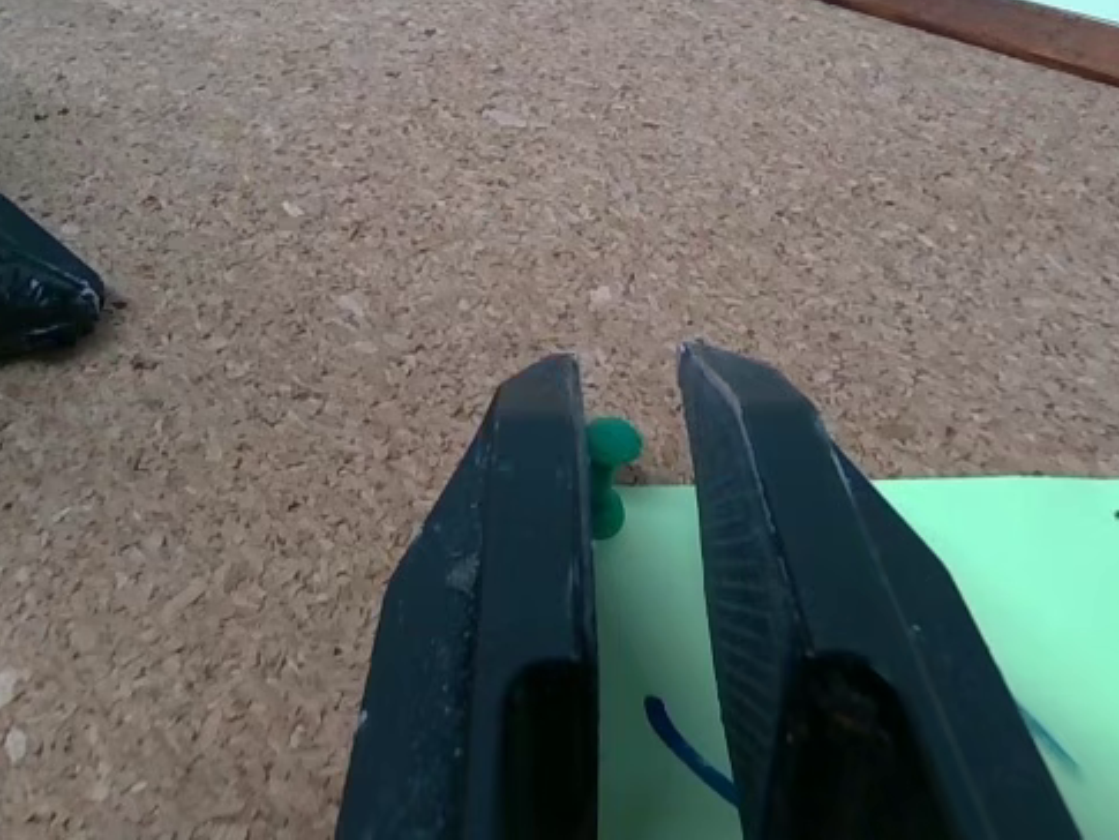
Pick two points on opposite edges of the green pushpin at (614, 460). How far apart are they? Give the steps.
Actual size ≈ 1.5 cm
Endpoints: (614, 416), (614, 536)
Size in pixels = 536 - 416 = 120 px
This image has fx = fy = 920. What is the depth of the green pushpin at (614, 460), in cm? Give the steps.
Distance = focal length × actual size / size in pixels = 920 × 1.5 / 120 = 11.5 cm
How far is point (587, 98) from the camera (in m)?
0.166
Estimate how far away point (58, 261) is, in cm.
12.4
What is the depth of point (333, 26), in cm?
18.8
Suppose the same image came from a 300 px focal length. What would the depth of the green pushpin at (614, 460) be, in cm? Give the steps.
Distance = focal length × actual size / size in pixels = 300 × 1.5 / 120 = 3.8 cm
